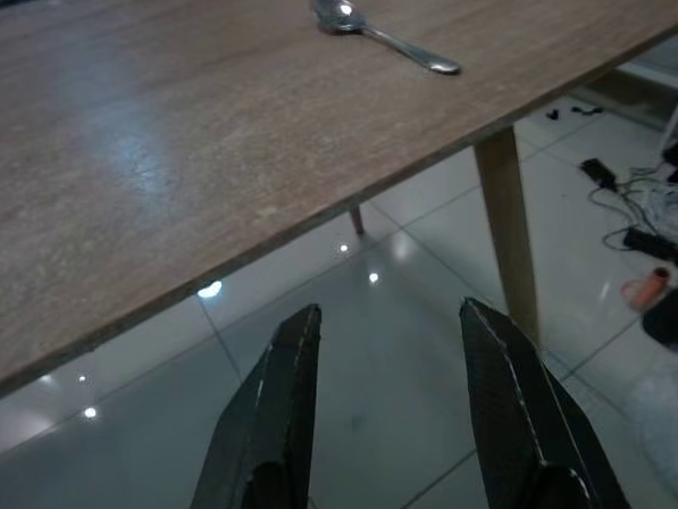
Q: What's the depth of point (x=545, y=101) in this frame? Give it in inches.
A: I'd estimate 11.6 inches.
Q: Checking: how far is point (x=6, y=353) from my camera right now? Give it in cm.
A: It's 20.1 centimeters away.
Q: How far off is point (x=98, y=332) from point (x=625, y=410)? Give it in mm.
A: About 942 millimeters apart.
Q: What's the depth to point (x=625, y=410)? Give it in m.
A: 0.851 meters, roughly.
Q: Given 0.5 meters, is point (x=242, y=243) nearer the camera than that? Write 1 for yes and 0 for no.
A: 1
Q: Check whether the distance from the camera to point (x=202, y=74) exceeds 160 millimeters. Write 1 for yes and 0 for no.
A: 1
